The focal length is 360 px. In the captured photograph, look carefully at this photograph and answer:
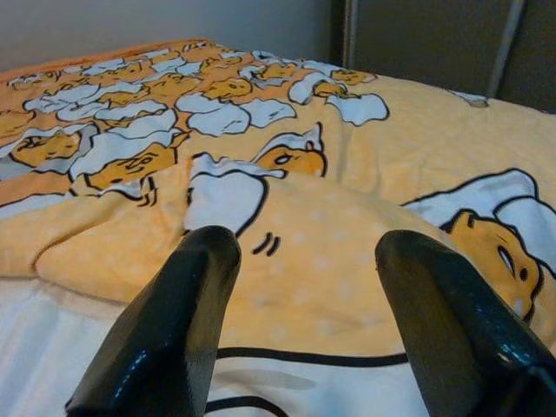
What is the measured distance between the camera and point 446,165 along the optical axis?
1.432ft

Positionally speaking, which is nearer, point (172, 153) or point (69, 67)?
point (172, 153)

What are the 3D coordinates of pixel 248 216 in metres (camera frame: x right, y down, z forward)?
(-0.027, 0.006, 0.302)

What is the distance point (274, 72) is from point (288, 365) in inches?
28.59

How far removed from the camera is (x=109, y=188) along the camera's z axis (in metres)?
0.41

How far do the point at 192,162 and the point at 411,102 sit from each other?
40.4cm

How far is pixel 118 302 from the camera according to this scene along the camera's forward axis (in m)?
0.30

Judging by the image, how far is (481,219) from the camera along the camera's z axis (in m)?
0.36

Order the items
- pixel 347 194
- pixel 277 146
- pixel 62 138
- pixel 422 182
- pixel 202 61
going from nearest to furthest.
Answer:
pixel 347 194
pixel 422 182
pixel 277 146
pixel 62 138
pixel 202 61

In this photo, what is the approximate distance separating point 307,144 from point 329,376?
328 millimetres

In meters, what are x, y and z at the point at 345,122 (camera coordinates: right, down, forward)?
(0.099, -0.135, 0.545)

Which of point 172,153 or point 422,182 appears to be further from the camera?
point 172,153

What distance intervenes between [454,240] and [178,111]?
53.3 cm

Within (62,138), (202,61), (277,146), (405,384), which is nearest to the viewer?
(405,384)

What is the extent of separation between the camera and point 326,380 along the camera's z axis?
0.726ft

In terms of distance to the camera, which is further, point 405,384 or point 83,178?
point 83,178

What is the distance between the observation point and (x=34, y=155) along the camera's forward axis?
0.55 m

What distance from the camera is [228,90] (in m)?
0.74

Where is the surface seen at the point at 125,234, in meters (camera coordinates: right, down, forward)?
(-0.146, 0.023, 0.334)

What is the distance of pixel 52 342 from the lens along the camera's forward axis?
27.7 centimetres

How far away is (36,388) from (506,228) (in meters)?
0.43

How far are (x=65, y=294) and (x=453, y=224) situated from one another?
36.8 cm

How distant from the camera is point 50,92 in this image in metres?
0.84
